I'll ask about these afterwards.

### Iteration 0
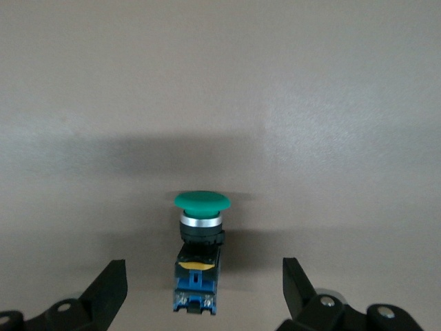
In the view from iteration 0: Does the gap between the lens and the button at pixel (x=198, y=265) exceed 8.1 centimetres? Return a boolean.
True

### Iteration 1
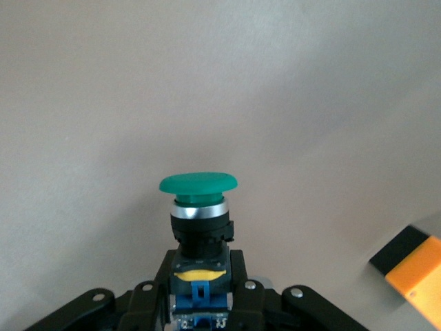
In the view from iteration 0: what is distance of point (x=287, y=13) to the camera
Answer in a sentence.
Point (x=287, y=13) has a depth from the camera of 19.2 centimetres.
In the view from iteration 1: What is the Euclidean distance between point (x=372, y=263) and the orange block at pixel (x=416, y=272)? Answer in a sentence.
The distance of point (x=372, y=263) from the orange block at pixel (x=416, y=272) is about 5.5 centimetres.
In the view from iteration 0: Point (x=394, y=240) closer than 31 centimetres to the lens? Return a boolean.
True
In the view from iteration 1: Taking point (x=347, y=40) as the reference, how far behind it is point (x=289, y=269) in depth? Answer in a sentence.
The depth gap between point (x=347, y=40) and the farther point (x=289, y=269) is 5.7 centimetres.
